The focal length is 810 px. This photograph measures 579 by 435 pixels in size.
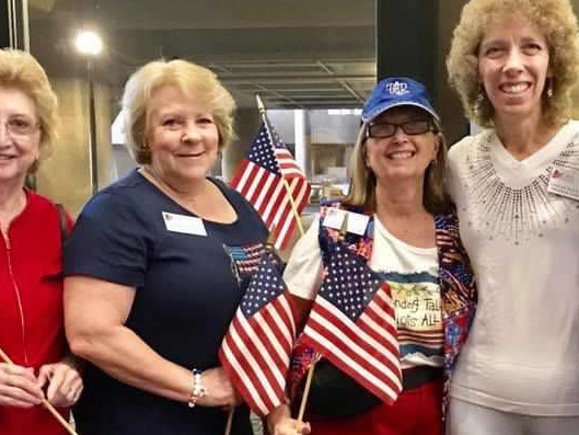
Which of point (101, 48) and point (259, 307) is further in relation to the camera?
point (101, 48)

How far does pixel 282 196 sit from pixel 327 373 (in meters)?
0.64

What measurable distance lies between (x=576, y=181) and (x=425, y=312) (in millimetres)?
452

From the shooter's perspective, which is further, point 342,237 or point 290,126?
point 290,126

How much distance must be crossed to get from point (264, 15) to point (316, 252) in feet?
3.67

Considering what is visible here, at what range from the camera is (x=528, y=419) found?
1.75 m

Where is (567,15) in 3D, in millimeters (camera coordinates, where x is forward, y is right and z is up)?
(1856, 641, 464)

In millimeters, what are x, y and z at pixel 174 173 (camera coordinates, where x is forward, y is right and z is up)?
(1785, -246, 93)

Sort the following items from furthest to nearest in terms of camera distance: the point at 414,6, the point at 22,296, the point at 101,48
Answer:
the point at 101,48 > the point at 414,6 > the point at 22,296

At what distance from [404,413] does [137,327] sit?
638 millimetres

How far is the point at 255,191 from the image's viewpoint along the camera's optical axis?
230 centimetres

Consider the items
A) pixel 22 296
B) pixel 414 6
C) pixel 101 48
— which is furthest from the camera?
pixel 101 48

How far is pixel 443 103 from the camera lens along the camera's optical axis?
95.4 inches

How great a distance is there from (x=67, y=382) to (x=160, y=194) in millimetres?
437

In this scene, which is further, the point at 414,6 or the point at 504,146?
the point at 414,6

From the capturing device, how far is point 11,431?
1675mm

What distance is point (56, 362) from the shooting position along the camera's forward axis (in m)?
1.74

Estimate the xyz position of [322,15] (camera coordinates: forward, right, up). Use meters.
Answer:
(2.61, 0.11, 0.63)

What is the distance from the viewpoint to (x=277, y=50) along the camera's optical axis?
274 cm

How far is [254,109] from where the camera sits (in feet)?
8.01

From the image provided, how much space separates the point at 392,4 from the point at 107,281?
1198 mm

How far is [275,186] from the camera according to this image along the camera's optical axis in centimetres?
231

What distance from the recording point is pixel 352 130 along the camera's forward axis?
2.47m
